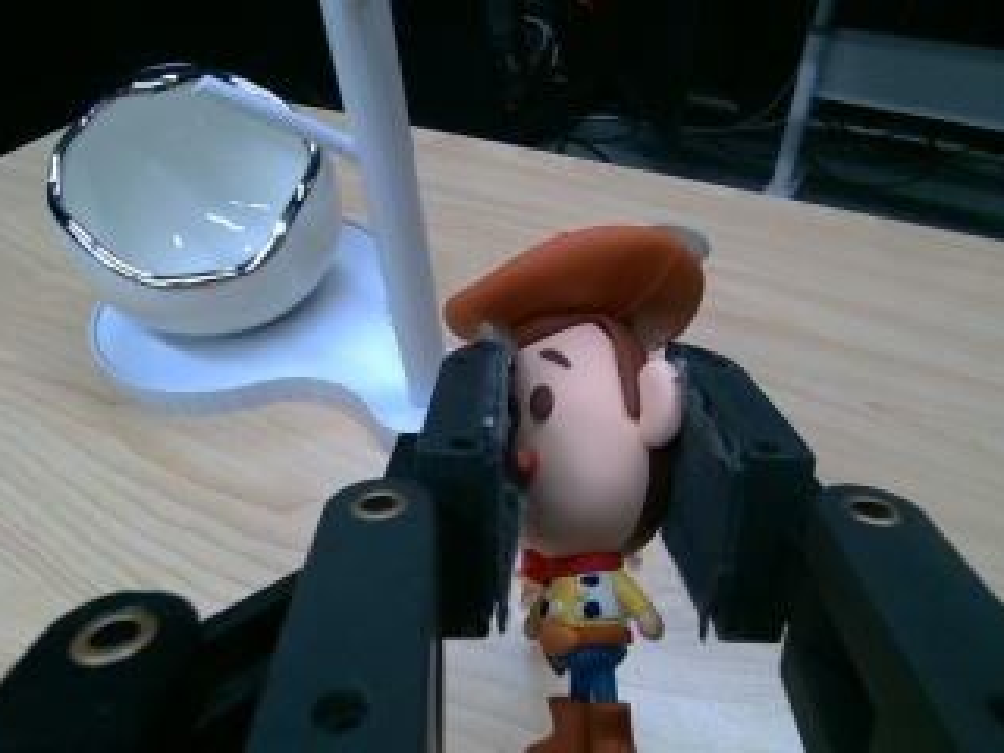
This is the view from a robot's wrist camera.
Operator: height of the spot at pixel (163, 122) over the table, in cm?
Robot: Around 10 centimetres
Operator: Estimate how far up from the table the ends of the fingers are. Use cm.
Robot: Around 16 centimetres
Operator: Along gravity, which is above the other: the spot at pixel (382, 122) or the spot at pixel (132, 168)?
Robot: The spot at pixel (382, 122)
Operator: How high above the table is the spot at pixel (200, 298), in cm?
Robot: Around 6 centimetres
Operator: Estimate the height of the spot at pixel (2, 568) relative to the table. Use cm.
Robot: Around 0 centimetres
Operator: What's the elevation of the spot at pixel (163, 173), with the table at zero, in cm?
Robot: Around 7 centimetres
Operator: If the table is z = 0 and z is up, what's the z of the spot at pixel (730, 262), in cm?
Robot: Around 0 centimetres
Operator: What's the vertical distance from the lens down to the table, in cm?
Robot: Around 24 centimetres
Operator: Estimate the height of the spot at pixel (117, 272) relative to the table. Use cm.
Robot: Around 7 centimetres
